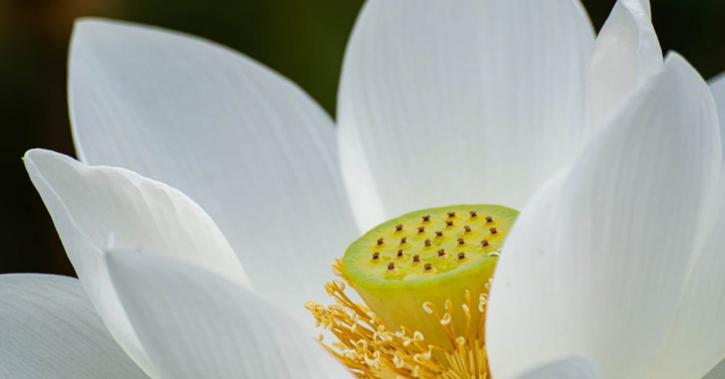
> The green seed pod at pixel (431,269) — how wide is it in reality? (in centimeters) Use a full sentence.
Width-wise, the green seed pod at pixel (431,269) comes in at 3.1 cm.
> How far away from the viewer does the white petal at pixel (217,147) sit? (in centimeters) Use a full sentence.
The camera is separated from the white petal at pixel (217,147) by 31.6 cm.
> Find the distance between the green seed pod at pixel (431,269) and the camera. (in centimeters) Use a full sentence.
Relative to the camera, the green seed pod at pixel (431,269) sits at a depth of 25.4 cm.
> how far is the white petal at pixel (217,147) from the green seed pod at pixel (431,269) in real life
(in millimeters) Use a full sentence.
The 3D distance between the green seed pod at pixel (431,269) and the white petal at pixel (217,147) comes to 79 mm.
